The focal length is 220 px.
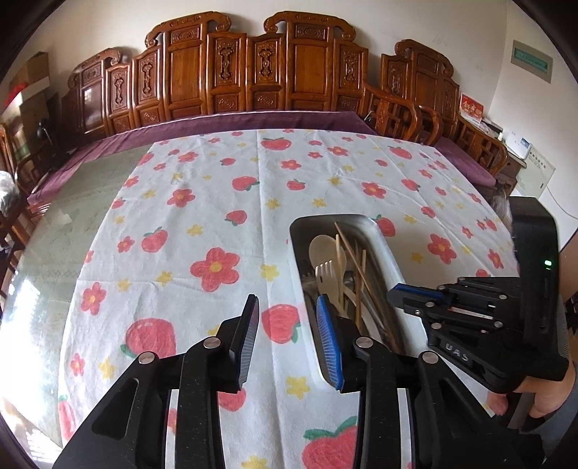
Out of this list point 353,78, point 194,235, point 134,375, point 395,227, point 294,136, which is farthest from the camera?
point 353,78

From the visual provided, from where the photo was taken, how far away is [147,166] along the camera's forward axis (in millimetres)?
460

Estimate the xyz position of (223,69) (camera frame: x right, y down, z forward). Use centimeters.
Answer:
(-35.7, -96.1, 88.9)

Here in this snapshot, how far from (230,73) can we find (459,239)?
126.9 cm

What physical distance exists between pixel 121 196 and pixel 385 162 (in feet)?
2.14

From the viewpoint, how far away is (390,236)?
13.66 inches

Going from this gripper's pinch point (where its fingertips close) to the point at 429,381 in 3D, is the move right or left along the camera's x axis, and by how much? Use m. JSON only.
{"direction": "right", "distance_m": 0.049}

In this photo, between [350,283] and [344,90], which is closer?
[350,283]

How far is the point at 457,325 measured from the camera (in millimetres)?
115

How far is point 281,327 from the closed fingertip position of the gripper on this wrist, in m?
0.13

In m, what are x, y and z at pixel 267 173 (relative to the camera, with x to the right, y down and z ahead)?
(-0.044, -0.147, 0.436)

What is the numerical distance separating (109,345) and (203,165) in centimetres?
40.6

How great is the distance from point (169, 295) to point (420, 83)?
169.3 cm

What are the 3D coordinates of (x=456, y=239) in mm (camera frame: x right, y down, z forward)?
(338, -12, 356)

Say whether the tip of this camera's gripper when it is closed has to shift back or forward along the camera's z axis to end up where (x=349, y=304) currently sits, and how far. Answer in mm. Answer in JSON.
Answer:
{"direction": "forward", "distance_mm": 109}

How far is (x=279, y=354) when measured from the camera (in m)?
0.22

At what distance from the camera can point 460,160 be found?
866 mm

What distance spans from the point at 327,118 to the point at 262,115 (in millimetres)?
336

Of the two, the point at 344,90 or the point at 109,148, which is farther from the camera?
the point at 344,90

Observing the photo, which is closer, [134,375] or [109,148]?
[134,375]

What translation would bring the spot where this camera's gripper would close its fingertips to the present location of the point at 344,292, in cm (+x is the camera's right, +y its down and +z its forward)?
(6.5, 2.0, 11.8)

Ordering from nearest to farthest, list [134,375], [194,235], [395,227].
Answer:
1. [134,375]
2. [194,235]
3. [395,227]

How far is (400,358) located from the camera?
73 mm

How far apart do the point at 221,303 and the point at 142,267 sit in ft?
0.47

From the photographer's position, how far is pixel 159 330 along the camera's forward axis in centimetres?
22.4

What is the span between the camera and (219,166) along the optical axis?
0.45 m

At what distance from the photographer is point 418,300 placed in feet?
0.53
